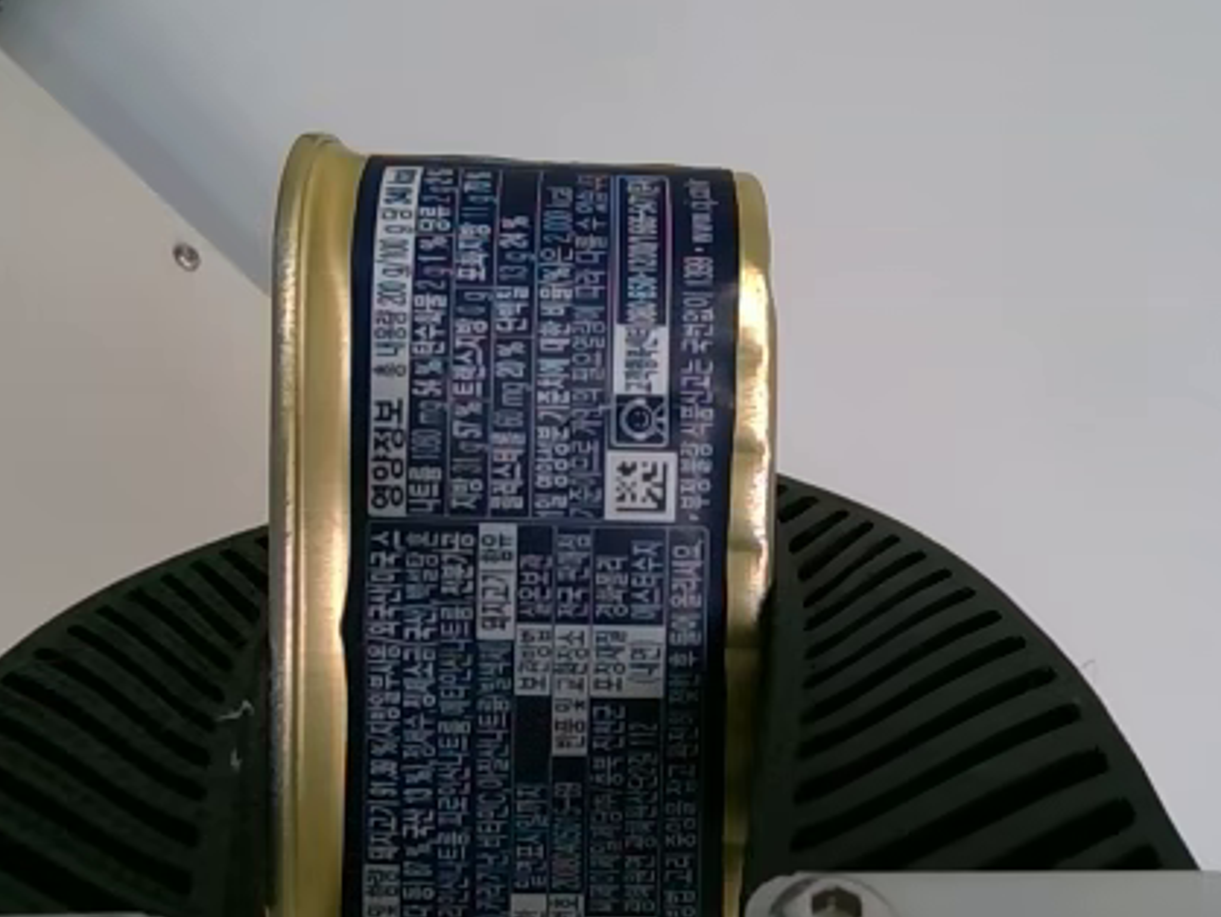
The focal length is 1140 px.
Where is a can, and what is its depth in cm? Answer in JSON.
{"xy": [541, 772], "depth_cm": 10.7}
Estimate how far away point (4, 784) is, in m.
0.085
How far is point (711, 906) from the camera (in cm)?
10.9
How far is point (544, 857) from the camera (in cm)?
10.8
